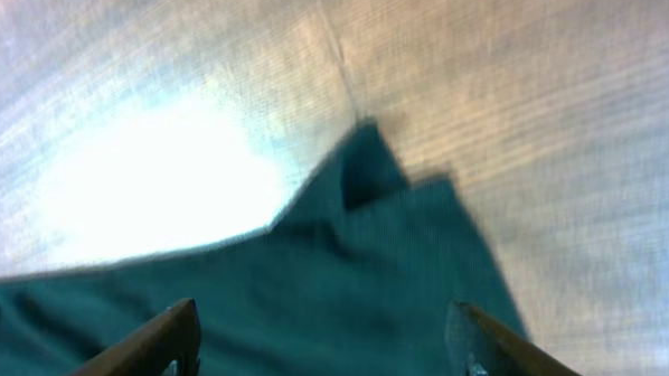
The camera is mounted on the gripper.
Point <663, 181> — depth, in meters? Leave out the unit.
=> 0.131
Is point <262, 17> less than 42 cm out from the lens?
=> yes
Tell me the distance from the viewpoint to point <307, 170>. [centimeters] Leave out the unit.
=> 17.7
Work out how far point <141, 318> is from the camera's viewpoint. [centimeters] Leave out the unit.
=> 22.6
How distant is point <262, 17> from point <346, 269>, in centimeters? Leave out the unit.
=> 12.8
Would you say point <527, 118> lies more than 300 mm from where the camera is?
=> no
